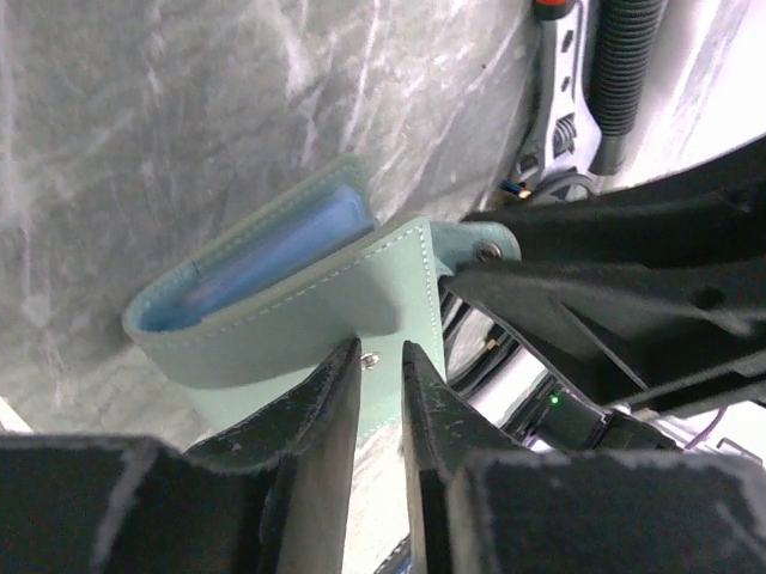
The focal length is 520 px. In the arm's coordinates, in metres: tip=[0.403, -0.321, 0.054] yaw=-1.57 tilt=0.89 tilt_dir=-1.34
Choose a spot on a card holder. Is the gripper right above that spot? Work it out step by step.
Card holder: at (238, 358)
Spot straight below the gripper: (370, 344)
Gap right in the picture ≈ -0.034 m
Gap up in the picture ≈ 0.015 m, ignoring height (the point only appears below the landing spot because of the viewpoint)
Picture right, in the arm's axes = (cos(yaw), sin(yaw)) = (cos(-1.57), sin(-1.57)) = (0.001, -1.000)
Picture up, in the arm's axes = (-sin(yaw), cos(yaw)) = (1.000, 0.001)
Move = gap right × picture right + gap up × picture up = -0.034 × (0.001, -1.000) + 0.015 × (1.000, 0.001) = (0.015, 0.034) m
New position = tip + move = (0.403, -0.321) + (0.015, 0.034) = (0.418, -0.287) m
Distance to move = √(0.015² + 0.034²) = 0.037 m
Lined up (within 0.02 m)? 0.037 ≥ 0.02, so no
